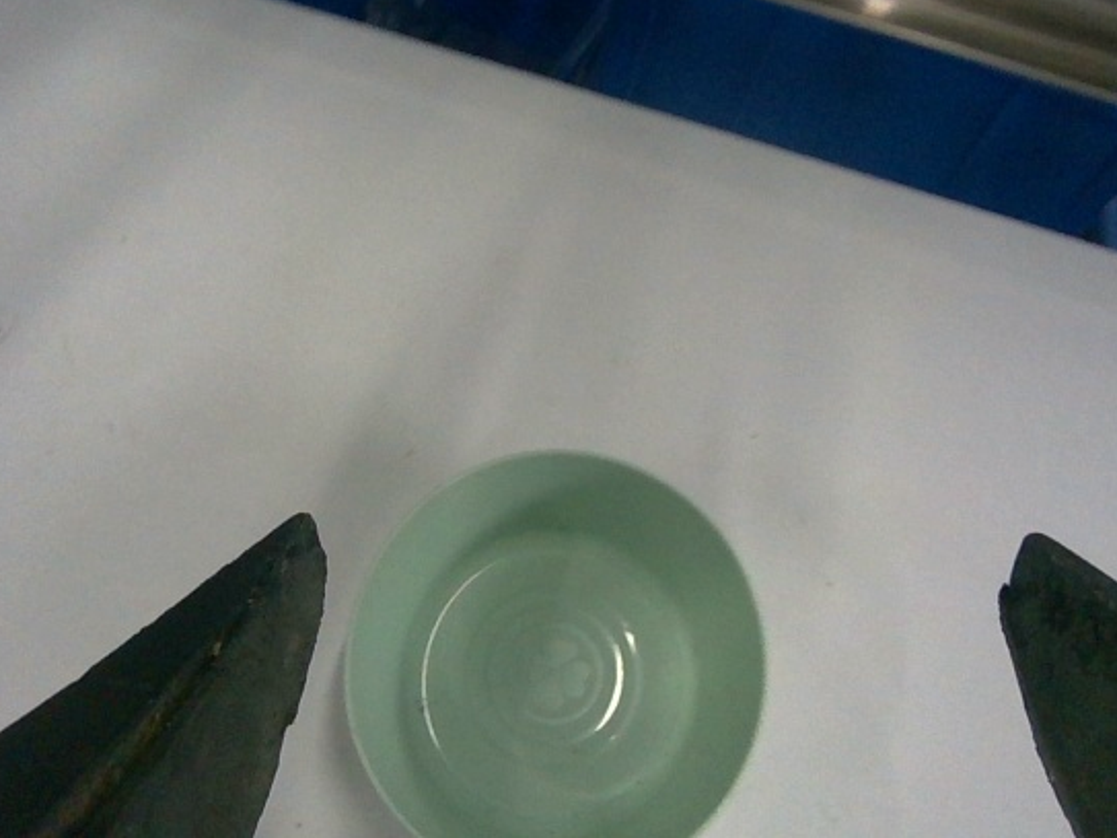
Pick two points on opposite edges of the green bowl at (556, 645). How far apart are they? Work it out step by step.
Actual size: about 12.4 cm
Edges: (348, 645), (762, 645)
Size in the image = 762 - 348 = 414 px
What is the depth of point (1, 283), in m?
0.323
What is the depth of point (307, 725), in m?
0.256
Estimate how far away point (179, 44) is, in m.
0.405
